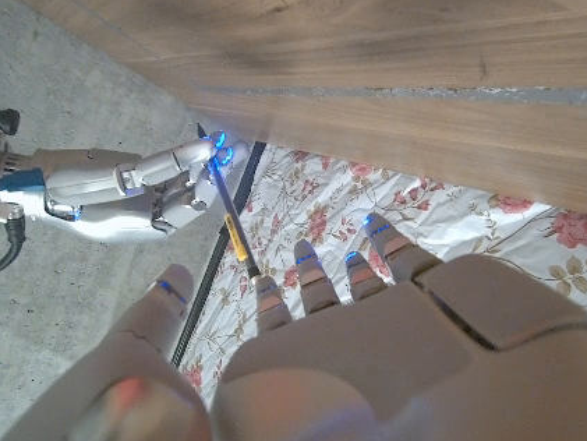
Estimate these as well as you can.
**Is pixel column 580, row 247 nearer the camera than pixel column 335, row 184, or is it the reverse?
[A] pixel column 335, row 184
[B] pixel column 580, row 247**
B

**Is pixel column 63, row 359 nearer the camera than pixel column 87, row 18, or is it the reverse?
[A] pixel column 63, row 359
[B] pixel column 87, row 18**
B

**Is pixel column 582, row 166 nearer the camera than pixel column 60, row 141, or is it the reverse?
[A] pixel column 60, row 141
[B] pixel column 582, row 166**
B

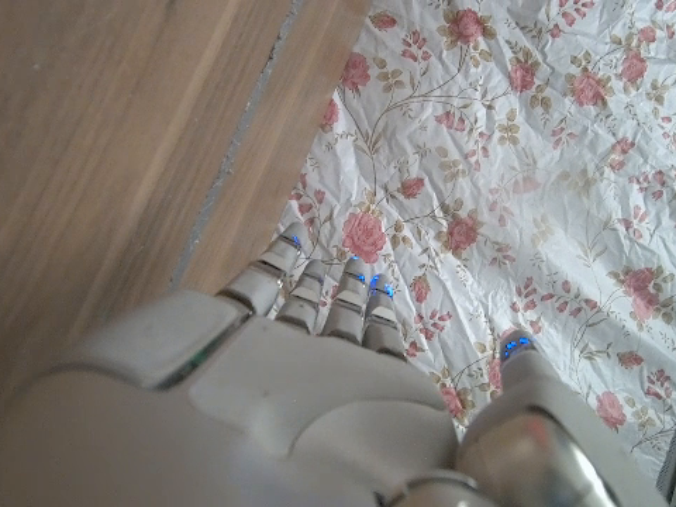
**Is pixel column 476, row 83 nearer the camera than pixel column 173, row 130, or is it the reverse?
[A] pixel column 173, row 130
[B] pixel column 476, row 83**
A

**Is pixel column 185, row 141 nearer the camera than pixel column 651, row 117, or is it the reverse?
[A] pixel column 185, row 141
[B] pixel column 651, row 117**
A

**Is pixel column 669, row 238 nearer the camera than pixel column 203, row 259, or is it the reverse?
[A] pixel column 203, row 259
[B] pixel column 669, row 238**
A

